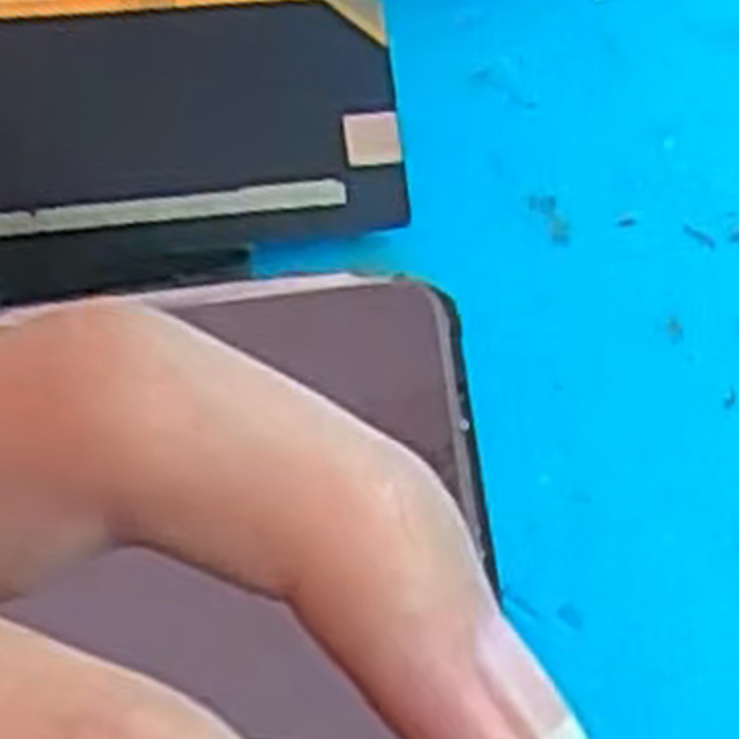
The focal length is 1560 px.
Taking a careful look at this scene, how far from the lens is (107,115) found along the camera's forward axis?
0.182 meters

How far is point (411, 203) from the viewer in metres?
0.181

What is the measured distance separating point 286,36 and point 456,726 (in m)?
0.097

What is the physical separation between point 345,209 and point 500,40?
0.039m

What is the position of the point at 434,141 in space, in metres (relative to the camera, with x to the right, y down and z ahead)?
(0.008, -0.028, 0.190)

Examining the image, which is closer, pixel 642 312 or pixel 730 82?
pixel 642 312

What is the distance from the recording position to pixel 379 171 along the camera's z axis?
0.591 ft

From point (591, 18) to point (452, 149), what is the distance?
0.032 m

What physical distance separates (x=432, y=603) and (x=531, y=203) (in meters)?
0.081

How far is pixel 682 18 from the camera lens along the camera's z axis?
0.666 ft

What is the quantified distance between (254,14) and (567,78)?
4.2 centimetres

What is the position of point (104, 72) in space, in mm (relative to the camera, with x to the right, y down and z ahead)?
(-31, -35, 182)

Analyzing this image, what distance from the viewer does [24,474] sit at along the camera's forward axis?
0.373 ft

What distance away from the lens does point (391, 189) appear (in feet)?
0.592

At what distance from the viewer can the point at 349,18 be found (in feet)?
0.607

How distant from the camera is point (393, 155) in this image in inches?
7.09

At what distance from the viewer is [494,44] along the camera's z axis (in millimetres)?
203

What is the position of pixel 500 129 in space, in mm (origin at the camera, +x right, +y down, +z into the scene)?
(16, -30, 192)
